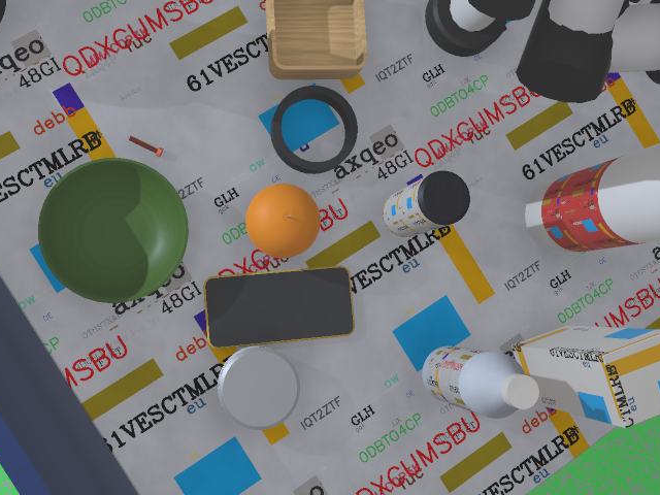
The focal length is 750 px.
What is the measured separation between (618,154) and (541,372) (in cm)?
29.2

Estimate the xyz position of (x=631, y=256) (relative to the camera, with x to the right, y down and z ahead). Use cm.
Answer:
(35.9, 1.0, 90.4)

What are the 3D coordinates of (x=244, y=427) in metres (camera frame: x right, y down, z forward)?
(-0.088, 0.185, 0.769)

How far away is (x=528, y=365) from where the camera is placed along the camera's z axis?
83.6cm

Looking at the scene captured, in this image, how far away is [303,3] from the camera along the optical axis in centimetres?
84.6

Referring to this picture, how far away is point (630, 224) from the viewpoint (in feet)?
2.287

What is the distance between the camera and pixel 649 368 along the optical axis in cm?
68.8

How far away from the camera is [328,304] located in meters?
0.819

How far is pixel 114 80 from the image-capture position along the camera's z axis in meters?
0.801

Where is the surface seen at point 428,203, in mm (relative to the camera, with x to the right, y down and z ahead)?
(94, -42, 718)

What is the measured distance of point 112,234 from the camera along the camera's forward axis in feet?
2.572

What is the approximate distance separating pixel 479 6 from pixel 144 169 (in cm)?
37.9

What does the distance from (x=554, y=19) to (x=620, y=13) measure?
0.052 m

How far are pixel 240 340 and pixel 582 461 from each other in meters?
1.167

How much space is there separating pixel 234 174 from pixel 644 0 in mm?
552

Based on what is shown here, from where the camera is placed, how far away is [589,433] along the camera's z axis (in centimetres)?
87.6

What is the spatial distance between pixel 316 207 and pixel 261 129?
12.0 cm

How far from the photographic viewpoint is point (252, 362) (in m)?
0.771
